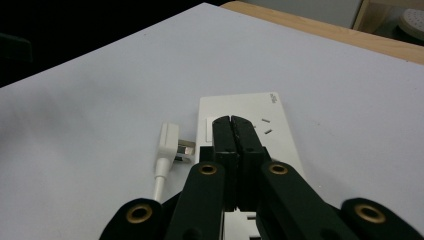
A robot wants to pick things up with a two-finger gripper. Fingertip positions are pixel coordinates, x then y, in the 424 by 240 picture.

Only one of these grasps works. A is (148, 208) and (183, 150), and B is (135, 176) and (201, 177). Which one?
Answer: B

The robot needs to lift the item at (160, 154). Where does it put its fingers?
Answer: [[150, 166], [192, 169]]

